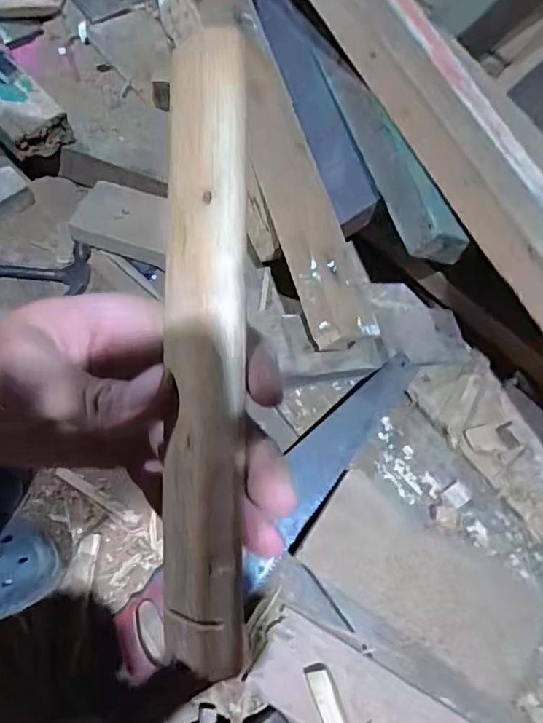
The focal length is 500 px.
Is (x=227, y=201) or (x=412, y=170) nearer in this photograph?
(x=227, y=201)

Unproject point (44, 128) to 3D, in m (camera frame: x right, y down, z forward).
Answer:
(-0.371, -0.372, 0.776)

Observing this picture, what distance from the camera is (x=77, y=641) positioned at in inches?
24.14

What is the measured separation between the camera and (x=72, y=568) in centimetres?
64.2

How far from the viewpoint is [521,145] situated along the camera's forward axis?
84.7cm

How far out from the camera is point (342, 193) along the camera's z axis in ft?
2.543

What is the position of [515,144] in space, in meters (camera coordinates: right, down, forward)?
(0.354, -0.323, 0.829)

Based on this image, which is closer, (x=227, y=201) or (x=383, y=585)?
(x=227, y=201)

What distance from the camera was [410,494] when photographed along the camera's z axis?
2.442 feet

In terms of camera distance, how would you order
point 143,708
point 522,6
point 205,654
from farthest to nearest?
point 522,6 → point 143,708 → point 205,654

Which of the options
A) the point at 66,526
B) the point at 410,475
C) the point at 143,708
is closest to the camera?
the point at 143,708

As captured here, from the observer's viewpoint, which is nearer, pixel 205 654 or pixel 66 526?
pixel 205 654

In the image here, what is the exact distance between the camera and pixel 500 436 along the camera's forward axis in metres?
0.793

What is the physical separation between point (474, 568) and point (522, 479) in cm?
18.4

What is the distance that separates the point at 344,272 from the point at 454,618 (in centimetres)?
45.8

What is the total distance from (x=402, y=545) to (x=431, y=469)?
0.146 meters

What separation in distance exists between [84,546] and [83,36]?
3.512ft

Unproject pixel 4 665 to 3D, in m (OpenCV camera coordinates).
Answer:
(-0.333, 0.379, 0.573)

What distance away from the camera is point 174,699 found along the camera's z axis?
602 mm

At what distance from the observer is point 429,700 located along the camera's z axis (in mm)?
634

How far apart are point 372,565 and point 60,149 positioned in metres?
0.782

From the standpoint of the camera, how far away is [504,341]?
0.778 meters

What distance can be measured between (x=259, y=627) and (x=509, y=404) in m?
0.494
